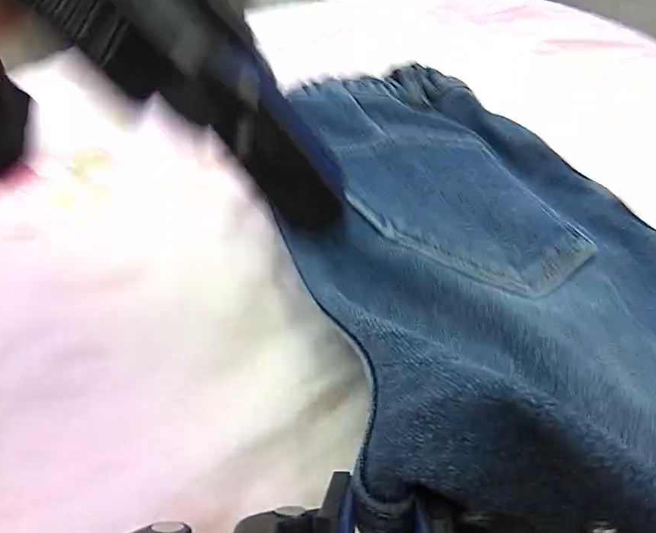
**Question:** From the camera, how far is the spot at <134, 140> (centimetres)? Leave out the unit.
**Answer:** 46.8

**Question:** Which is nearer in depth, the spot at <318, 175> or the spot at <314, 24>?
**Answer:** spot at <318, 175>

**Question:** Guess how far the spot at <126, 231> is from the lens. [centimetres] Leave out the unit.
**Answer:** 35.6

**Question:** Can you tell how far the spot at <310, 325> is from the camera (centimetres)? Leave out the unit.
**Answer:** 27.0

